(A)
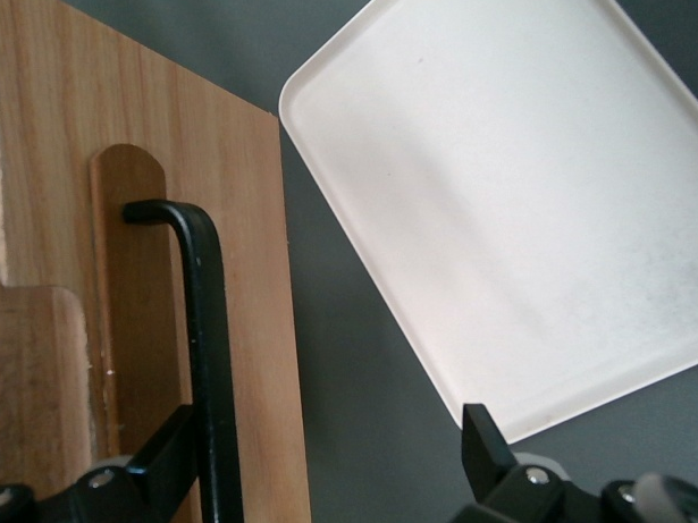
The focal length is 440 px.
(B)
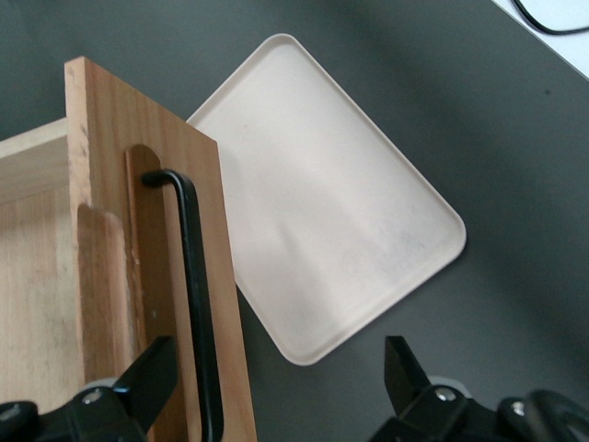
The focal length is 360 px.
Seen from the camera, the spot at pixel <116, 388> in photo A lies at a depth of 5.6 inches.
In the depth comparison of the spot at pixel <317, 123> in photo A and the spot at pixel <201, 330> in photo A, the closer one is the spot at pixel <201, 330> in photo A.
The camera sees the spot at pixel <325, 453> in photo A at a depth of 17.1 inches.
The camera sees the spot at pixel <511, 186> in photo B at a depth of 15.1 inches.
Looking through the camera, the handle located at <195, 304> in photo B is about 6.7 inches away.
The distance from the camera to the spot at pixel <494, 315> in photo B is 14.9 inches.
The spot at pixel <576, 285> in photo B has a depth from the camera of 14.1 inches.
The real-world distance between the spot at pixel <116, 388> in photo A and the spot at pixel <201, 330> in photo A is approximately 1.5 inches.
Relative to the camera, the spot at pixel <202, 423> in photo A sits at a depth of 5.1 inches.
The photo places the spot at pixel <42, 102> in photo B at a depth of 25.5 inches.
